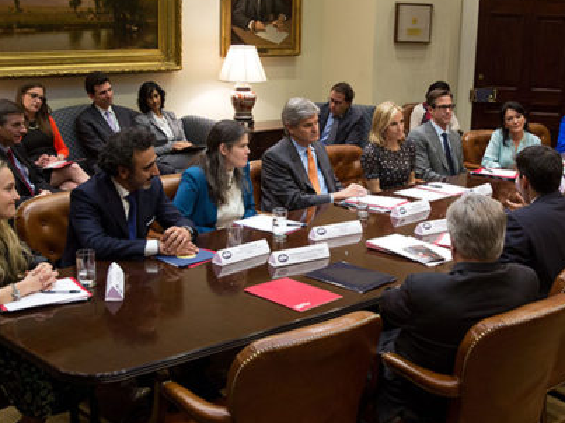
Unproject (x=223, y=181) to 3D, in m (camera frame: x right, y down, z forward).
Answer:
(-0.30, -0.15, 3.92)

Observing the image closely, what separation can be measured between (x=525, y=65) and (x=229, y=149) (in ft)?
18.8

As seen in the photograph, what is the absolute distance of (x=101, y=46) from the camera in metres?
6.66

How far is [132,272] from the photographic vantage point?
3100 mm

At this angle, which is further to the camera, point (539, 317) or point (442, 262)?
point (442, 262)

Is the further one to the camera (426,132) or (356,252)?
(426,132)

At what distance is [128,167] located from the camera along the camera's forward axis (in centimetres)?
331

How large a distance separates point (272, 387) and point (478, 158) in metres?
4.49

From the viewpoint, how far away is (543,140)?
6571mm

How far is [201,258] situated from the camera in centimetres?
326

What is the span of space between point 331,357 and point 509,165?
3.79 metres

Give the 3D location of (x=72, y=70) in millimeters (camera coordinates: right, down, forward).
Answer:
(-1719, -1158, 6440)

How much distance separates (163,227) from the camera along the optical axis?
146 inches

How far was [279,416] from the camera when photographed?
2.22 metres

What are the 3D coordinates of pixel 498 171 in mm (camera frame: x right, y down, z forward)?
(1508, -278, 5276)

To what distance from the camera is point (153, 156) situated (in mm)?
3388

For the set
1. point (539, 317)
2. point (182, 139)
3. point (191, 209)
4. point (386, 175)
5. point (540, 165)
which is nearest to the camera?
point (539, 317)

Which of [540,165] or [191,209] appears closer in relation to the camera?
[540,165]

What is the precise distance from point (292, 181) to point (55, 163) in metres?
2.17

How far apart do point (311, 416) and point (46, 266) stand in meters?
1.14

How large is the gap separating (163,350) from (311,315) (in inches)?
21.7

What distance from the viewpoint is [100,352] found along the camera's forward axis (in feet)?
7.86

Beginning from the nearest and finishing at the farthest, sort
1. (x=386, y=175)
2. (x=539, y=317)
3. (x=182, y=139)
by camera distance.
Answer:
(x=539, y=317) → (x=386, y=175) → (x=182, y=139)
